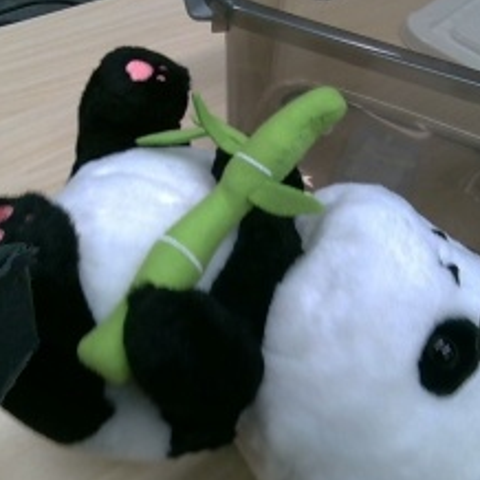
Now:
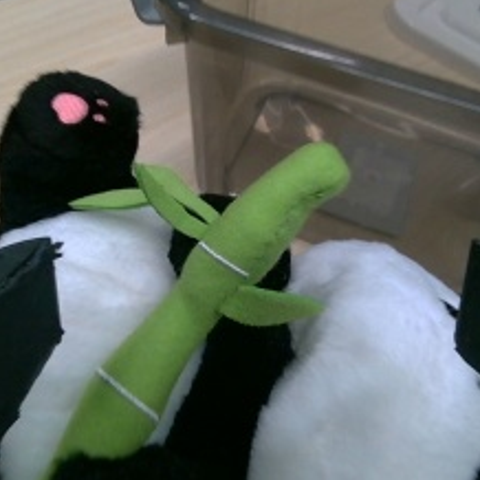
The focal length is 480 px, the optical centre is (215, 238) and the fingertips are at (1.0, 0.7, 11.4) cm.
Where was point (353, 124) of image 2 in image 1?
[365, 118]
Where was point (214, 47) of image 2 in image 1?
[251, 31]
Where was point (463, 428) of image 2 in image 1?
[425, 287]
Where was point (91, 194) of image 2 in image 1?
[153, 133]
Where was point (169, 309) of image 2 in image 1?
[212, 199]
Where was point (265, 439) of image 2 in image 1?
[278, 302]
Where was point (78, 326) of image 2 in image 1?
[142, 214]
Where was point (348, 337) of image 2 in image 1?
[344, 229]
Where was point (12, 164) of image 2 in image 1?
[93, 109]
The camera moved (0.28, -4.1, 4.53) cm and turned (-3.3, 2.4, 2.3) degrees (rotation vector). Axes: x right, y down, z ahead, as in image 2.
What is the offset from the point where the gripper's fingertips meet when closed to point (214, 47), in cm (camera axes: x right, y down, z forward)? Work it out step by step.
In image 1: (251, 31)
Lens distortion: small
Corrected for the turn = (251, 31) rotated by (3.3, -2.4, -2.3) degrees = (222, -3)
Shift in y = -3 - 47 = -50 px
Pixels from centre = -3 - 238 = -241 px
Depth = (focal length × move down - pixels from centre × move ahead) / shift = (480 × (-4.1) - (-241) × 4.53) / (-50) = (-1968 - (-1091.73)) / (-50) = -876.27 / (-50) = 17.5 cm
Right of the camera = (x - centre x) × depth / focal length = (214 - 215) × 17.5 / 480 = 0.0 cm
Down from the camera = (y - centre y) × depth / focal length = (47 - 238) × 17.5 / 480 = -7.0 cm
From the fingertips = (right, down, depth) - fingertips = (0.0, -7.0, 17.5) - (1.0, 0.7, 11.4) = (-1.0, -7.7, 6.1) cm
Would closing now pinch that exact spot? no
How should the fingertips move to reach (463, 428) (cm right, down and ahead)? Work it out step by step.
In image 1: (425, 287)
Lens distortion: small
Corrected for the turn = (425, 287) rotated by (3.3, -2.4, -2.3) degrees = (402, 251)
Shift in y = 251 - 428 = -177 px
Pixels from centre = 251 - 238 = 13 px
Depth = (focal length × move down - pixels from centre × move ahead) / shift = (480 × (-4.1) - 13 × 4.53) / (-177) = (-1968 - 58.89) / (-177) = -2026.89 / (-177) = 11.5 cm
Right of the camera = (x - centre x) × depth / focal length = (463 - 215) × 11.5 / 480 = 5.9 cm
Down from the camera = (y - centre y) × depth / focal length = (428 - 238) × 11.5 / 480 = 4.6 cm
From the fingertips = (right, down, depth) - fingertips = (5.9, 4.6, 11.5) - (1.0, 0.7, 11.4) = (4.9, 3.9, 0.1) cm
Would closing now pinch that exact spot? no
